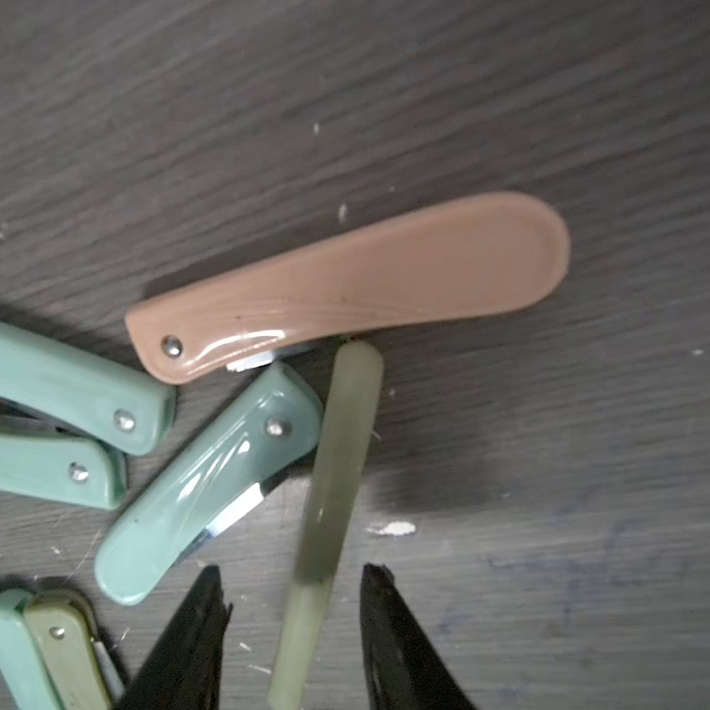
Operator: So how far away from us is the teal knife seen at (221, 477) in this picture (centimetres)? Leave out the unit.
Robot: 11.2
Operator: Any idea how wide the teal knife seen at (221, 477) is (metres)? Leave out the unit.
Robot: 0.025
